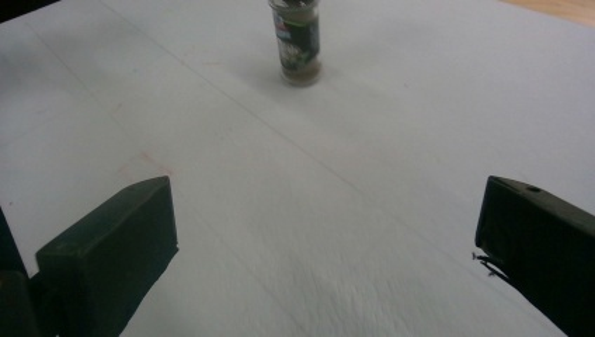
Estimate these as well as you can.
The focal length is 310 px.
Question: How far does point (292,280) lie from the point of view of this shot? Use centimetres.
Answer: 18.9 centimeters

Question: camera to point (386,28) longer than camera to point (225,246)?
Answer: Yes

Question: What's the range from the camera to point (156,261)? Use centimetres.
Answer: 7.7 centimeters

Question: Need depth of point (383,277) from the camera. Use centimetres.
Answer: 18.4 centimeters

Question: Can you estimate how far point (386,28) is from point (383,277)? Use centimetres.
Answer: 26.5 centimeters

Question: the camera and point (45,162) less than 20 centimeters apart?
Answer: No

